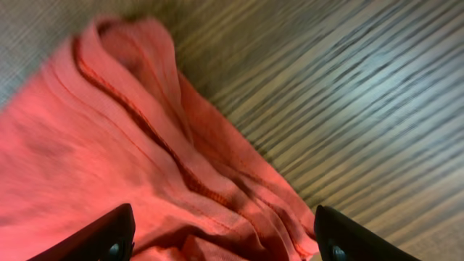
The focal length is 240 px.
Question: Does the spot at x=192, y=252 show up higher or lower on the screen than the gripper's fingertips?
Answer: Lower

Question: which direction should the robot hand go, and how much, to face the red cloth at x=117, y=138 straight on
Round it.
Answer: 0.05 m to the left and 0.03 m up

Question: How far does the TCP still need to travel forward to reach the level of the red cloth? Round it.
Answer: About 0.02 m

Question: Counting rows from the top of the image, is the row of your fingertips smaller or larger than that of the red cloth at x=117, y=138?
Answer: Larger

